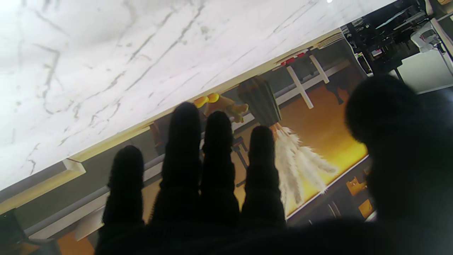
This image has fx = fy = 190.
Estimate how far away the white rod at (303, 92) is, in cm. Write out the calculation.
Actual span ≈ 18.8 cm
Edge pixels: (288, 66), (312, 108)
Apparent span = √((312 - 288)² + (108 - 66)²) = 48 px
Depth = focal length × actual span / apparent span = 190 × 18.8 / 48 = 74.4 cm
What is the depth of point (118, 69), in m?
0.164
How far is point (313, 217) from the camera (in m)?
0.698
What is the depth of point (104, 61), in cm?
14.6
